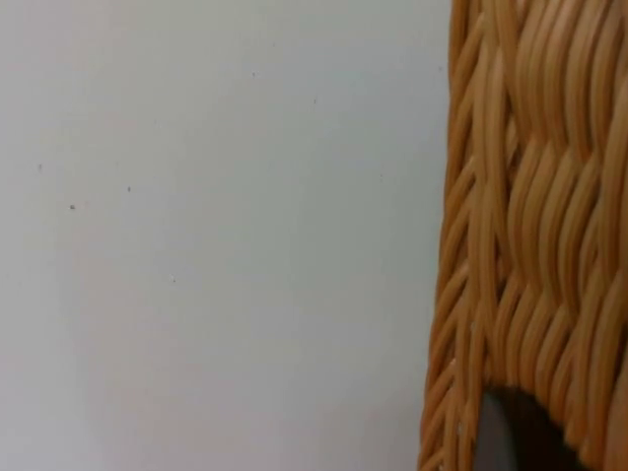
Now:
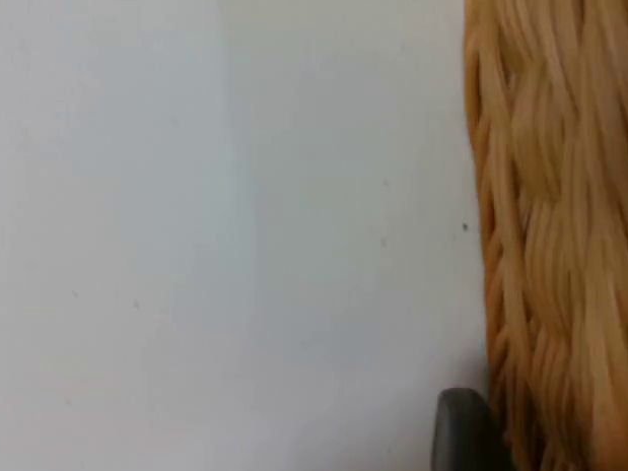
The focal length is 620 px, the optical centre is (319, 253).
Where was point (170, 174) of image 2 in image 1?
out of view
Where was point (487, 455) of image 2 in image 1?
on the gripper
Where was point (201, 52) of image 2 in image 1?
out of view
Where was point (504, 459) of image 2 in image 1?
on the gripper
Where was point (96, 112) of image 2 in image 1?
out of view
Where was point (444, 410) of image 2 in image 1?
on the gripper
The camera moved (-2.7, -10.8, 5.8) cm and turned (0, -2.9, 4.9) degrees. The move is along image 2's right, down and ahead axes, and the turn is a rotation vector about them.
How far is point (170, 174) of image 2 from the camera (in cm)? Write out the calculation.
Same point in image 1: out of view, so can't triangulate
Depth by eye ≈ 12.4 cm
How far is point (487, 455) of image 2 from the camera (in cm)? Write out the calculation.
Same point in image 1: it moves with the camera, so can't triangulate
Depth by eye ≈ 8.5 cm
